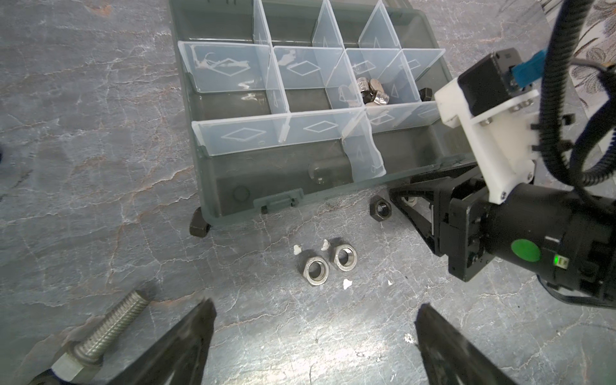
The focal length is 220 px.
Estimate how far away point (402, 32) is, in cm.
29.5
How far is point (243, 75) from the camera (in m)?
0.208
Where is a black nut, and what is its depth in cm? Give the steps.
Pixel: (381, 210)
Opposite edges: (369, 202), (389, 216)
Apparent span = √((389 − 369)² + (216 − 202)²) = 24 px
Actual span ≈ 2.6 cm
Distance = focal length × actual span / apparent span = 220 × 2.6 / 24 = 23.8 cm
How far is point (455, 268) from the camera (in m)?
0.173
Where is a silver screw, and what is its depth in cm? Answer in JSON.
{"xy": [99, 329], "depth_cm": 14.2}
